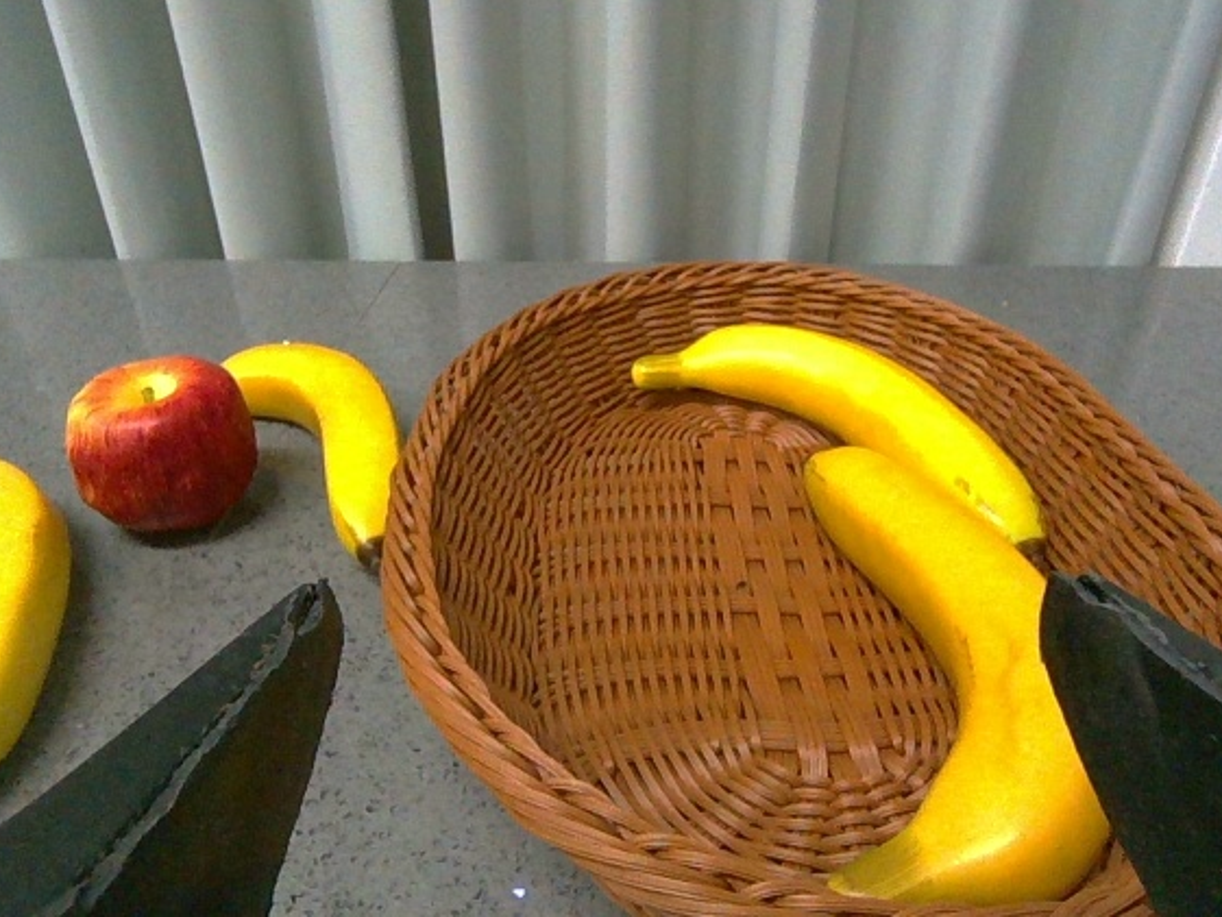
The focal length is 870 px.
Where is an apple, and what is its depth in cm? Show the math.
Pixel: (160, 428)
Opposite edges: (146, 359), (176, 531)
Span in the image = √((176 - 146)² + (531 - 359)²) = 175 px
True span ≈ 7.2 cm
Distance = focal length × true span / span in the image = 870 × 7.2 / 175 = 35.8 cm
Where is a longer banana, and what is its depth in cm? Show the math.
Pixel: (833, 382)
Opposite edges: (694, 342), (1024, 480)
Span in the image = √((1024 - 694)² + (480 - 342)²) = 358 px
True span ≈ 15.7 cm
Distance = focal length × true span / span in the image = 870 × 15.7 / 358 = 38.2 cm
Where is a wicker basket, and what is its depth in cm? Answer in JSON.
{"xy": [632, 632], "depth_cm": 29.7}
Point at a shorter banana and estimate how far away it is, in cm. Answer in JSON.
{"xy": [319, 388], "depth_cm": 40.2}
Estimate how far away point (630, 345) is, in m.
0.424
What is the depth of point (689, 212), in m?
0.661
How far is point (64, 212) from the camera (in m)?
0.650
